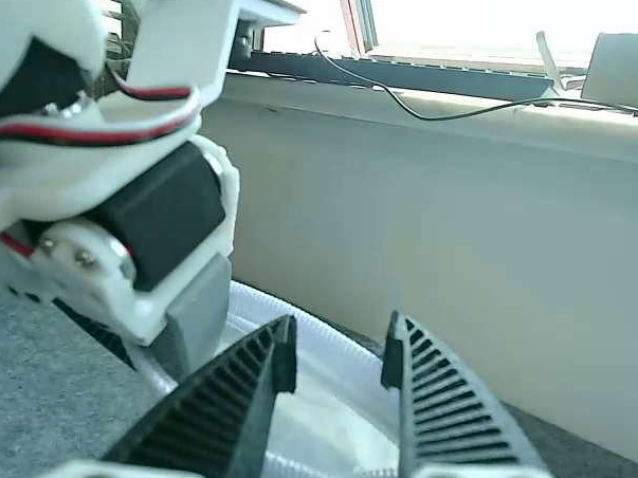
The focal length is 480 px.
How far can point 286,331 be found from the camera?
118 millimetres

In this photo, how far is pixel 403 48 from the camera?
95.6cm

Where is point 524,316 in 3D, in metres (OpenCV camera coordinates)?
(0.185, 0.070, 0.426)

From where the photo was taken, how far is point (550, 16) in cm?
74.8

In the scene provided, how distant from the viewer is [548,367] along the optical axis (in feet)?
1.375

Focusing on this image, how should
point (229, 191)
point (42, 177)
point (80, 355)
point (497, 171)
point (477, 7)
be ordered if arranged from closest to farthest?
1. point (42, 177)
2. point (229, 191)
3. point (497, 171)
4. point (80, 355)
5. point (477, 7)

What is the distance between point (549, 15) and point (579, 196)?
0.513 m

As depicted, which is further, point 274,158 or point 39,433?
point 274,158

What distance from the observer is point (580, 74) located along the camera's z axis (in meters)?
0.734

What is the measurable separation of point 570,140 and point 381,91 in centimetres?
16.4

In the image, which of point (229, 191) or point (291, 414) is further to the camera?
point (291, 414)

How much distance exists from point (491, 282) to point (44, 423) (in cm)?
38.8

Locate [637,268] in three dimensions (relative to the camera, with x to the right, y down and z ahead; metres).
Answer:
(0.245, 0.022, 0.361)

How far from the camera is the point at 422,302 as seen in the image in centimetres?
49.2

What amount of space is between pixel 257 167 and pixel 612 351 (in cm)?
43.3

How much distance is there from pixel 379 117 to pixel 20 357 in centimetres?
39.8

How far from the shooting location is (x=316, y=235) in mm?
569

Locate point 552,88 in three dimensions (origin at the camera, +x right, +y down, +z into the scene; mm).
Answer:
(185, -119, 374)

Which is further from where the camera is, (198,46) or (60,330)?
(60,330)

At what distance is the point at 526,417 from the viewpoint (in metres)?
0.431

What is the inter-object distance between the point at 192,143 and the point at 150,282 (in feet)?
0.115

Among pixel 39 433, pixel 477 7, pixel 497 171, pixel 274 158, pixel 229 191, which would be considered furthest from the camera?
pixel 477 7

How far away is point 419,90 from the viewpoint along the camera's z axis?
0.421 metres
